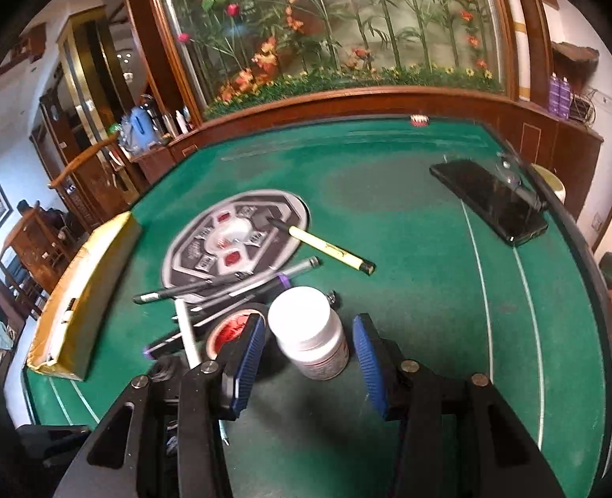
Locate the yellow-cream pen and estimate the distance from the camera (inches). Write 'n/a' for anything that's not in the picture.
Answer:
(330, 247), 8 in
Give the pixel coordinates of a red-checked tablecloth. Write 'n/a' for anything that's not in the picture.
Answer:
n/a
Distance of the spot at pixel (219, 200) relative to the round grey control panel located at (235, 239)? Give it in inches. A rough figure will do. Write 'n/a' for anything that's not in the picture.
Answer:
About 5 in apart.
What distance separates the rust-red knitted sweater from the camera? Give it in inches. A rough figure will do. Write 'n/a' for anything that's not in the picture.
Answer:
n/a
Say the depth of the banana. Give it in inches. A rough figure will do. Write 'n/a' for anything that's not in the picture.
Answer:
n/a
